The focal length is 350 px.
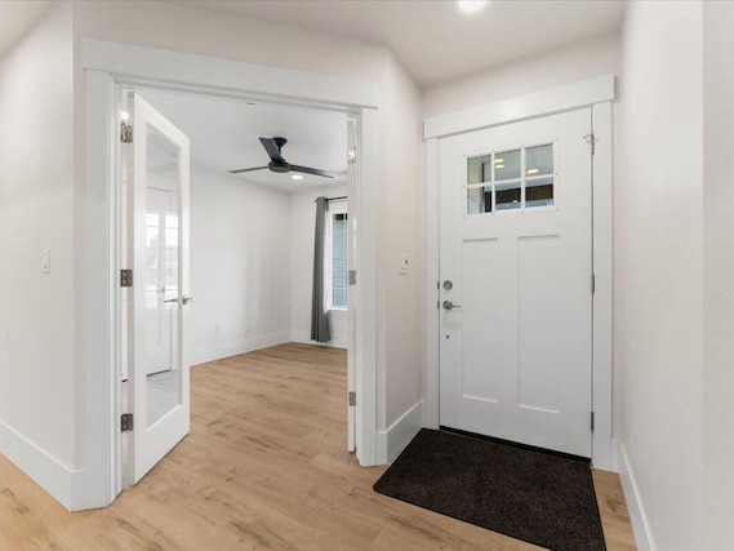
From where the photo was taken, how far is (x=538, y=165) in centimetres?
215

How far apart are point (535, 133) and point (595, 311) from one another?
3.75ft

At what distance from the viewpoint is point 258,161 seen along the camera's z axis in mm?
4347

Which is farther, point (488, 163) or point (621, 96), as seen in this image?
point (488, 163)

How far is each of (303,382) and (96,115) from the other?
278cm

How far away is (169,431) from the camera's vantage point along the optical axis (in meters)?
2.23

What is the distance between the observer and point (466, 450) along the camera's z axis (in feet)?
7.10

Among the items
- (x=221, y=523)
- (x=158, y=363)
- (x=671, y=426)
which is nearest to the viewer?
(x=671, y=426)

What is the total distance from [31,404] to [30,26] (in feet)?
6.72

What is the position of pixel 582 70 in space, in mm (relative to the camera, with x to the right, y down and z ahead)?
(1277, -1213, 2007)

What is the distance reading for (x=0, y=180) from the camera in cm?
224

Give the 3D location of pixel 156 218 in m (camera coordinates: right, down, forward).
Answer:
(-1.31, -0.36, 2.24)

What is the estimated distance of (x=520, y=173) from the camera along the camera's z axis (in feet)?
7.22

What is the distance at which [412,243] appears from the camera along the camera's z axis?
238 cm

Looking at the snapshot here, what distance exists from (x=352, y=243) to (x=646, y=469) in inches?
68.3

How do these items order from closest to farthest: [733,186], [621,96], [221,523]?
1. [733,186]
2. [221,523]
3. [621,96]

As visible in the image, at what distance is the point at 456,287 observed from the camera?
2404 mm

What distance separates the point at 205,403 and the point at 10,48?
2.70 metres

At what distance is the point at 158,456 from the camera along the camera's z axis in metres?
2.09

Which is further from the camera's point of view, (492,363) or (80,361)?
(492,363)

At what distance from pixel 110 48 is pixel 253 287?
3.84m

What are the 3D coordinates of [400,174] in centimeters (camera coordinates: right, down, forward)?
(22, -65, 223)
